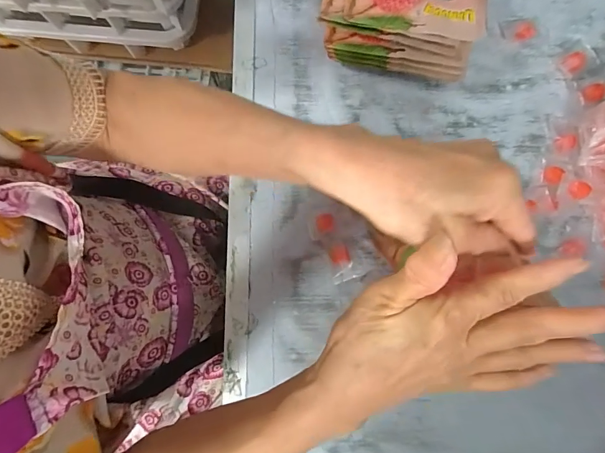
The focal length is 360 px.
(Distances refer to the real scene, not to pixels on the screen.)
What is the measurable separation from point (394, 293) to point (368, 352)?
0.038 metres

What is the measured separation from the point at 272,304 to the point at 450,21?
369 millimetres

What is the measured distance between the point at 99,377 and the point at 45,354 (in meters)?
0.058

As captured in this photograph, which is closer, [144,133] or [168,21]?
[144,133]

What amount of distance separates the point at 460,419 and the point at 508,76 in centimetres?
39.8

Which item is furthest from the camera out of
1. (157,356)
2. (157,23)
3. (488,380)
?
(157,23)

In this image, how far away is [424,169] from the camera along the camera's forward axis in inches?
7.30

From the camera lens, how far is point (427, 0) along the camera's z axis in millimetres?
393

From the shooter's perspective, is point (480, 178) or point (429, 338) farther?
point (429, 338)

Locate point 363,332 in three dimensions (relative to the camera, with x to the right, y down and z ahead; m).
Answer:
(0.036, 0.062, 0.210)

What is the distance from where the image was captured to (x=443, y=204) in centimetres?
18.4

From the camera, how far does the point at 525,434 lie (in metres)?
0.367

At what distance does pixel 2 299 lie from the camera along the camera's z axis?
0.684 feet

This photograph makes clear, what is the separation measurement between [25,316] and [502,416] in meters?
0.433

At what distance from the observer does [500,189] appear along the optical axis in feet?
0.598

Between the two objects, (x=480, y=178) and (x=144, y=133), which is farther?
(x=144, y=133)

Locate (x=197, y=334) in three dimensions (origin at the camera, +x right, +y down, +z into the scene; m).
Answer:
(-0.122, 0.125, 0.418)

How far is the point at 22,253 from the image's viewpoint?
0.743ft

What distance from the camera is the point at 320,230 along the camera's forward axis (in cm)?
39.4

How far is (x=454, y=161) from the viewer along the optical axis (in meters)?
0.186

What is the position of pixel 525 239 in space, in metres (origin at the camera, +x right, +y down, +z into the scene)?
(0.135, 0.008, 0.217)

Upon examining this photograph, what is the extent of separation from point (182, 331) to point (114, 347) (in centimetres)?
8.6

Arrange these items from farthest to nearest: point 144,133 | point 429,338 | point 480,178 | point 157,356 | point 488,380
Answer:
point 157,356 > point 144,133 > point 488,380 > point 429,338 > point 480,178
